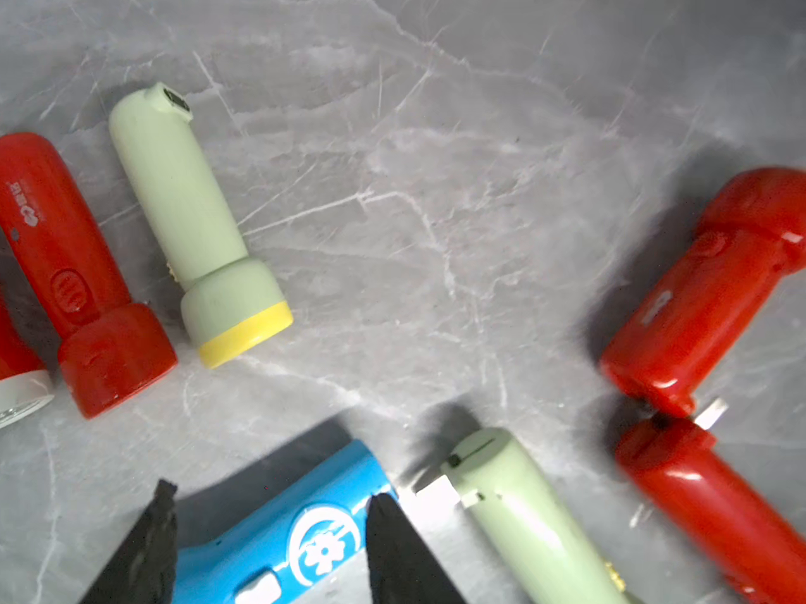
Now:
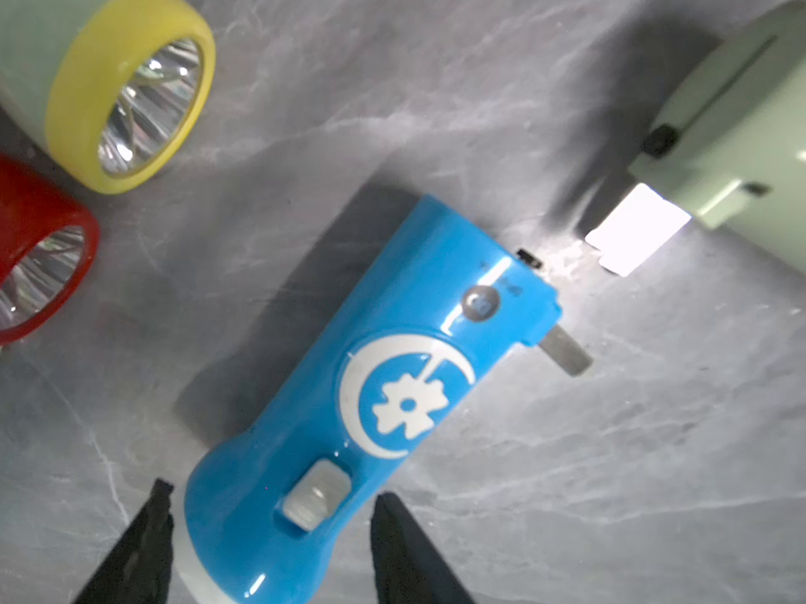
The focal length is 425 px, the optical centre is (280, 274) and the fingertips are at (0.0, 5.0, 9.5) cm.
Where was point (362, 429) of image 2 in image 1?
[296, 559]
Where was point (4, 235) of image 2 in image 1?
[142, 359]
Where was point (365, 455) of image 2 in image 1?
[292, 577]
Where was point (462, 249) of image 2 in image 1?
[374, 474]
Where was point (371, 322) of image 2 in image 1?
[320, 497]
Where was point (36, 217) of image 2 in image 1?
[159, 356]
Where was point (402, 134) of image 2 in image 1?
[352, 402]
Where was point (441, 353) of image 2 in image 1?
[349, 526]
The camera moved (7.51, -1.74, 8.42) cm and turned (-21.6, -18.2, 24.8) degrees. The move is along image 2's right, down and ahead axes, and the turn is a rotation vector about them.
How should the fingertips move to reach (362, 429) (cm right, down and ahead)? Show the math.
In image 1: (296, 559)
Lens distortion: small
Without the rotation = (296, 559) rotated by (21.6, 18.2, -24.8) degrees = (504, 328)
Parallax in x = 504 - 362 = 142 px
Pixels from centre = 504 - 280 = 224 px
Depth = (focal length * move right - pixels from centre * move ahead) / parallax = (425 * 7.51 - 224 * 8.42) / 142 = (3191.75 - 1886.08) / 142 = 1305.67 / 142 = 9.2 cm
Right of the camera ~ 1.8 cm
Down from the camera ~ 3.1 cm
From the fingertips = (right, down, depth) - fingertips = (1.8, 3.1, 9.2) - (0.0, 5.0, 9.5) = (1.8, -1.9, -0.3) cm
Between the fingers? no
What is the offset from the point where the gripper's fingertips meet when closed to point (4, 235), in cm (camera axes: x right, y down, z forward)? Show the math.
In image 1: (142, 359)
Lens distortion: small
Without the rotation = (142, 359) rotated by (21.6, 18.2, -24.8) degrees = (292, 219)
Parallax in x = 292 - 4 = 288 px
Pixels from centre = 292 - 280 = 12 px
Depth = (focal length * move right - pixels from centre * move ahead) / parallax = (425 * 7.51 - 12 * 8.42) / 288 = (3191.75 - 101.04) / 288 = 3090.71 / 288 = 10.7 cm
Right of the camera = (x - centre x) * depth / focal length = (4 - 280) * 10.7 / 425 = -6.9 cm
Down from the camera = (y - centre y) * depth / focal length = (235 - 274) * 10.7 / 425 = -1.0 cm
From the fingertips = (right, down, depth) - fingertips = (-6.9, -1.0, 10.7) - (0.0, 5.0, 9.5) = (-6.9, -6.0, 1.2) cm
Between the fingers? no
